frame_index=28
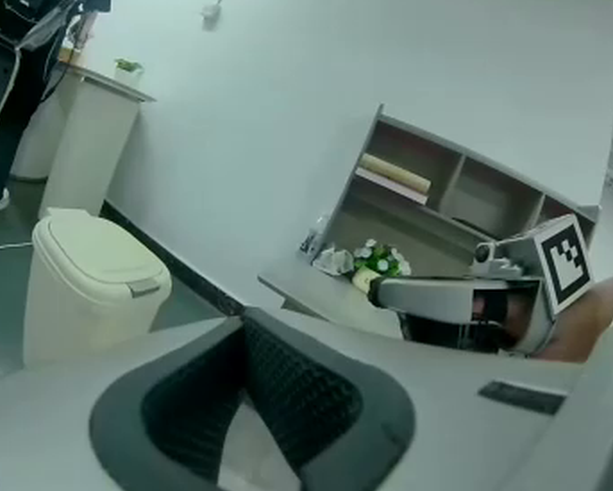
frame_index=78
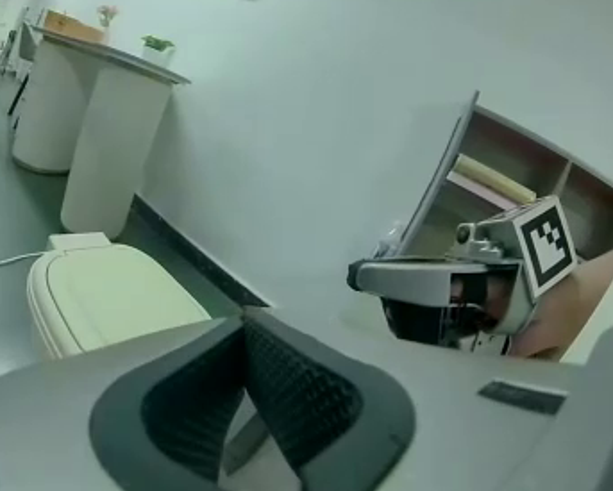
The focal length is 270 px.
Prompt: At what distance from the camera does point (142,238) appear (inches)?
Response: It's 45.9 in away.

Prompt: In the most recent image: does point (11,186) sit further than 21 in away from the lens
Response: yes

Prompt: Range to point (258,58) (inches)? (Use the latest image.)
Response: It's 37.0 in away.

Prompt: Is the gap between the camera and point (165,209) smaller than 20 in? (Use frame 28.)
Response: no

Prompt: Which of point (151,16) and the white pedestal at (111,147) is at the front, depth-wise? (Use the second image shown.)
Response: The white pedestal at (111,147) is closer to the camera.

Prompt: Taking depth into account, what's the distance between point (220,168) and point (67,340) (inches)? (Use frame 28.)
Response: 38.1 in

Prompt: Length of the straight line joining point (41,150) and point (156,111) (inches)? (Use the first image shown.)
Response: The distance is about 31.0 in.

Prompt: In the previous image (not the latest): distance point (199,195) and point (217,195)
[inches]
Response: Close to 4.1 in.

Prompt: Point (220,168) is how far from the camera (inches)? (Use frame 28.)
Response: Point (220,168) sits about 46.3 in away.

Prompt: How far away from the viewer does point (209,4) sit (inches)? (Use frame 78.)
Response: I'd say 37.1 in.

